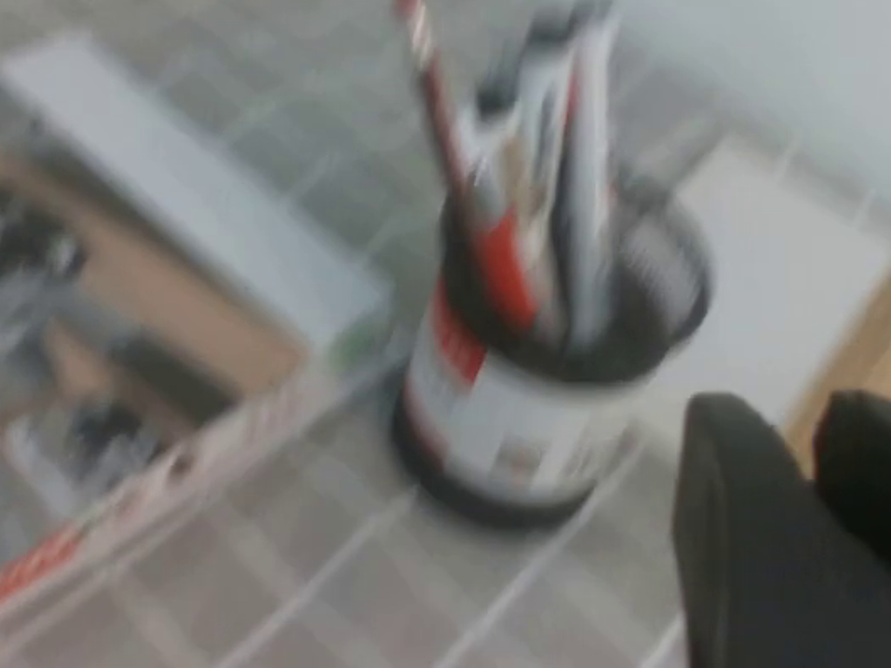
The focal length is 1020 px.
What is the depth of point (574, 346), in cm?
30.1
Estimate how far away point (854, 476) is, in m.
0.105
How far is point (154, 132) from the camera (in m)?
0.446
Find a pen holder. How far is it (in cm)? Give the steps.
Pixel: (510, 424)
Edges: (426, 317), (652, 372)
Size in pixels = √((652 - 426)² + (372 - 317)²) = 233 px
Real size ≈ 7.5 cm
Distance = focal length · real size / size in pixels = 1020 · 7.5 / 233 = 32.8 cm
